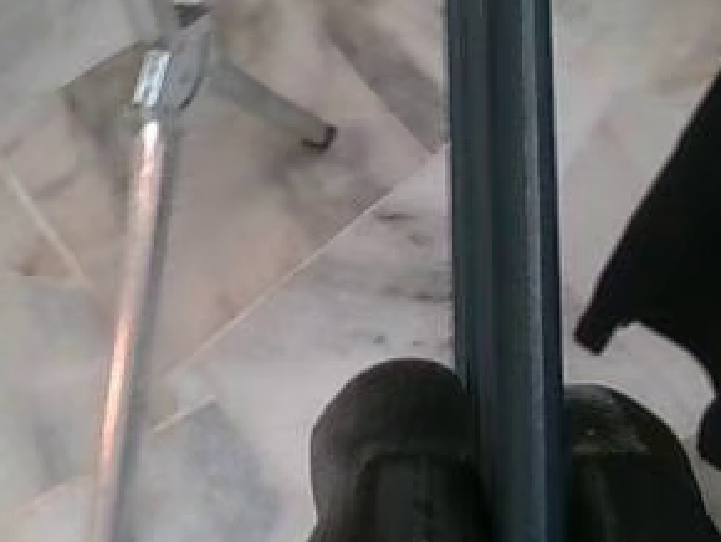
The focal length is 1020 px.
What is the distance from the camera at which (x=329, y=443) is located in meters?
0.089

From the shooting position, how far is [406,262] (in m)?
0.927

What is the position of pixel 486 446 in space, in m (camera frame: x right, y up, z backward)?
(0.009, -0.013, -0.072)

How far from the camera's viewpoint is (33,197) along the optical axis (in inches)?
37.22

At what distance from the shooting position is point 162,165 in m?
0.641

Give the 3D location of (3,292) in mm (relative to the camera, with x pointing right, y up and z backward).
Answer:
(-309, -19, -891)

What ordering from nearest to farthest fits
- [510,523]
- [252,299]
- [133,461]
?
[510,523] → [133,461] → [252,299]

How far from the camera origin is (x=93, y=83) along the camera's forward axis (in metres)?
1.025

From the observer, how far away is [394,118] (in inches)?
40.37

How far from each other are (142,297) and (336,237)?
0.948 feet

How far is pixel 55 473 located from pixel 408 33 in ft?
1.918

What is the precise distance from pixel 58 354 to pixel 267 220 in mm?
222

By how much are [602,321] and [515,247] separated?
2.268 feet

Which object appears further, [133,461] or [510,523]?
[133,461]

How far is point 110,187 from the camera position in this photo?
956mm

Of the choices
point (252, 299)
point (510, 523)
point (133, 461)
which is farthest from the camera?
point (252, 299)

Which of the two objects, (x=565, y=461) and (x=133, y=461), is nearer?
(x=565, y=461)

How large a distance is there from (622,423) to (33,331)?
2.782 ft

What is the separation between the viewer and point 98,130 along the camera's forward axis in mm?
993

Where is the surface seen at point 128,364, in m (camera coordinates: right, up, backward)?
(-0.159, -0.064, -0.697)

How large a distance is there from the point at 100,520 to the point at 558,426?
0.719 meters

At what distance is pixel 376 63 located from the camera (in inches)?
42.03
